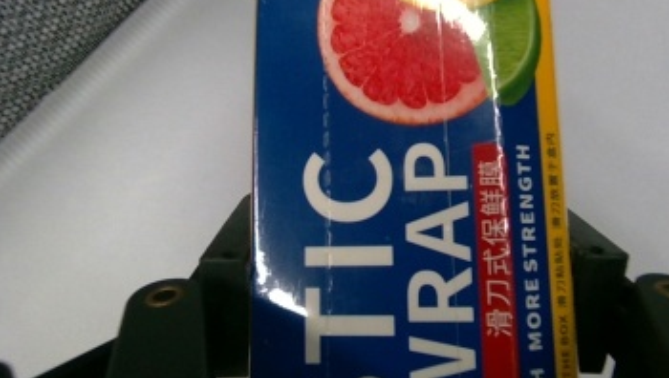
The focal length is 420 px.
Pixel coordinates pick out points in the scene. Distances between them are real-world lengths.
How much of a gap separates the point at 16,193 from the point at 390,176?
0.199 metres

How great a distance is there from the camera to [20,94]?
0.611 feet

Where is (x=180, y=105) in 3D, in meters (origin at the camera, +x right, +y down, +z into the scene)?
(-0.072, -0.039, 0.198)

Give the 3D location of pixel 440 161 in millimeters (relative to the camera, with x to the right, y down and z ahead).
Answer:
(17, -5, 67)

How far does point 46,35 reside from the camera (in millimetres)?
174

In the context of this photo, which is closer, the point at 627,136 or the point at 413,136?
the point at 413,136

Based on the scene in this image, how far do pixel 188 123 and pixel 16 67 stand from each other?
0.067 metres

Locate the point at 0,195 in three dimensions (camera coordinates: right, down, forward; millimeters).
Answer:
(-150, 3, 196)

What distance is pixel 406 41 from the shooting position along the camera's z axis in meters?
0.071

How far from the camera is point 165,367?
0.175 ft

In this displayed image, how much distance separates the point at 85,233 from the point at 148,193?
0.105 feet

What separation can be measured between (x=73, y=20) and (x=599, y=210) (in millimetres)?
240

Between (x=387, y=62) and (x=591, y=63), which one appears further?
(x=591, y=63)

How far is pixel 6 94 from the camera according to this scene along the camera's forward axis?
7.12 inches

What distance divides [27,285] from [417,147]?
194mm

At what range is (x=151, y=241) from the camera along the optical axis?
187 mm

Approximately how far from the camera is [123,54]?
0.674ft

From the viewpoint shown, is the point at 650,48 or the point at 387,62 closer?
the point at 387,62

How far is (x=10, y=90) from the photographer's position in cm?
18.0

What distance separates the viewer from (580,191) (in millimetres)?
178

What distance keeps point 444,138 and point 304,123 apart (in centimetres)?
2.4
